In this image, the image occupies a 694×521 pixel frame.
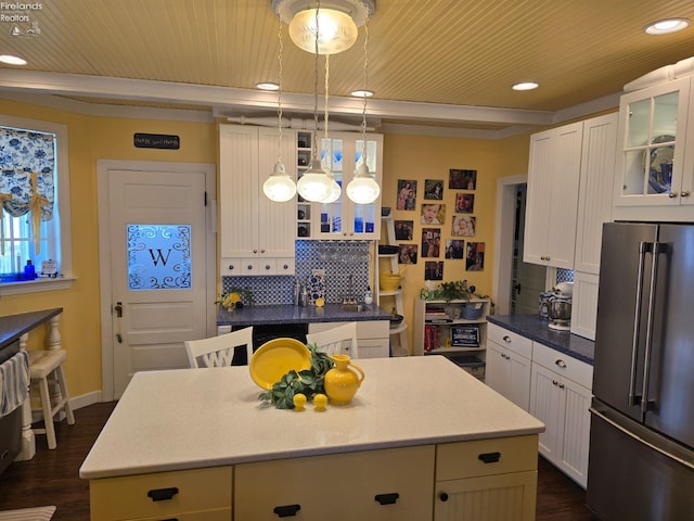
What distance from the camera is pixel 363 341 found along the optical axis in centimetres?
397

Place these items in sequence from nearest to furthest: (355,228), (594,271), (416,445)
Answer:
(416,445), (594,271), (355,228)

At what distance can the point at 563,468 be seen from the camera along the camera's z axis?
3023 mm

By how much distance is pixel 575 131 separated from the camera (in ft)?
10.5

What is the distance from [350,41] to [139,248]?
121 inches

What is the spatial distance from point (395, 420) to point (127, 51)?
249cm

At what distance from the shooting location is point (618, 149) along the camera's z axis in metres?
2.69

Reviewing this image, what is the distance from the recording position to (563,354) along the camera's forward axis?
2.97m

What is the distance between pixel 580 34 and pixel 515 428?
192cm

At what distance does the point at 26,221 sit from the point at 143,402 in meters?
2.51

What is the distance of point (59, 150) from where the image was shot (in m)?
3.81

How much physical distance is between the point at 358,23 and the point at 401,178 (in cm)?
257

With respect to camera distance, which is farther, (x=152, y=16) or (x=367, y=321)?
(x=367, y=321)

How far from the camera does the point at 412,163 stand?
4.68 m

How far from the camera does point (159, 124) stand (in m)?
4.14

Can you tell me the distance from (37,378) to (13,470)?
61cm

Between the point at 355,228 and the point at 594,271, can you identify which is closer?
the point at 594,271

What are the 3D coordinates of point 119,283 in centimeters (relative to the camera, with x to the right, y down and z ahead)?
(-206, 21, 419)

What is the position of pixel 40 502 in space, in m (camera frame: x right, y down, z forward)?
(-1.85, 1.46, 2.79)

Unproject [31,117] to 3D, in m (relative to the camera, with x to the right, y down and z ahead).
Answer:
(-2.47, -1.12, 3.63)

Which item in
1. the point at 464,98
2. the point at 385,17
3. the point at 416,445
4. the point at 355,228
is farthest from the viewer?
the point at 355,228

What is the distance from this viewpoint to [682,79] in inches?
89.7

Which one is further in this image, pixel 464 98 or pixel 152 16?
pixel 464 98
